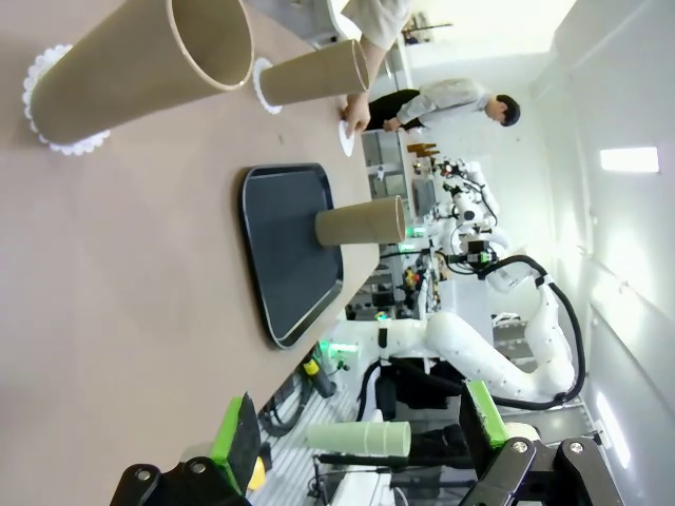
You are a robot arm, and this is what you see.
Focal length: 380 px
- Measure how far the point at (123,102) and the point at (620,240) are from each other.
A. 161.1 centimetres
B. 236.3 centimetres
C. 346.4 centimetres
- C
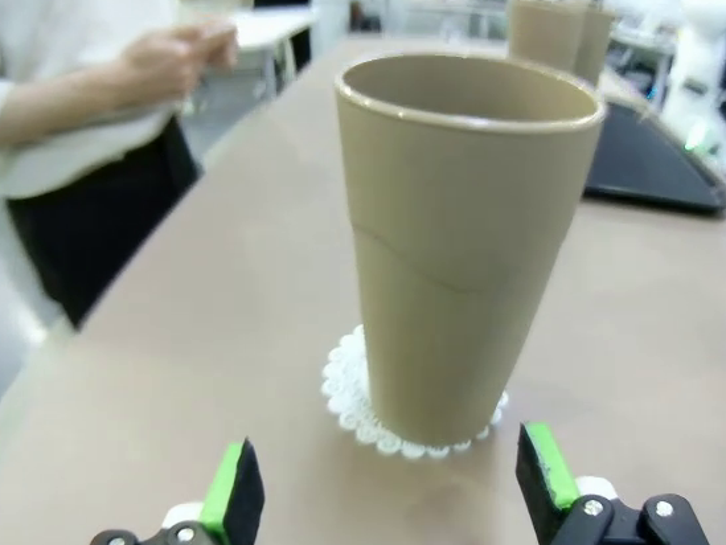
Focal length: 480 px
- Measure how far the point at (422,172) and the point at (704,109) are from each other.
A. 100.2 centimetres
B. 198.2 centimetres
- A
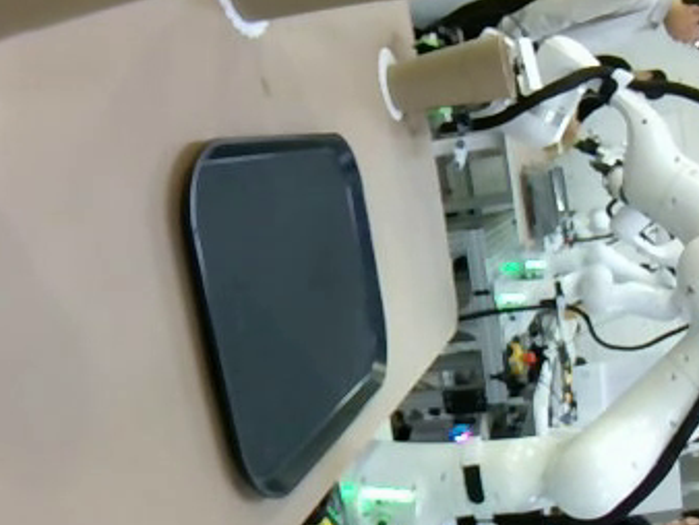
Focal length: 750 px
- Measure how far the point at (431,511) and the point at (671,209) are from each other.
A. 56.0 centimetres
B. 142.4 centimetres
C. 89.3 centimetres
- A
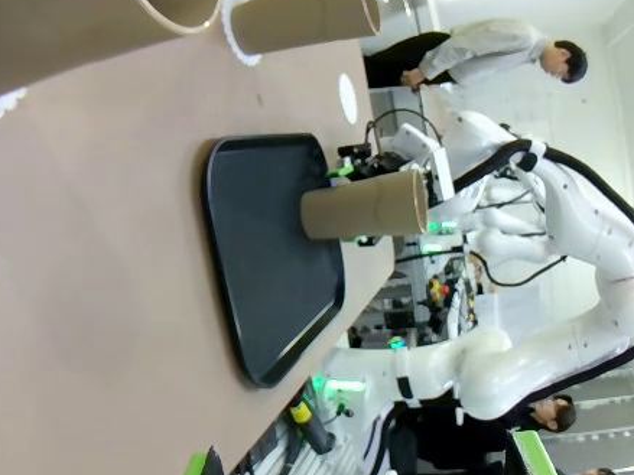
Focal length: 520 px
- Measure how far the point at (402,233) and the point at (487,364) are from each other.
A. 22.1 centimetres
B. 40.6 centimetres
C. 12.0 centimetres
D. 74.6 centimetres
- B
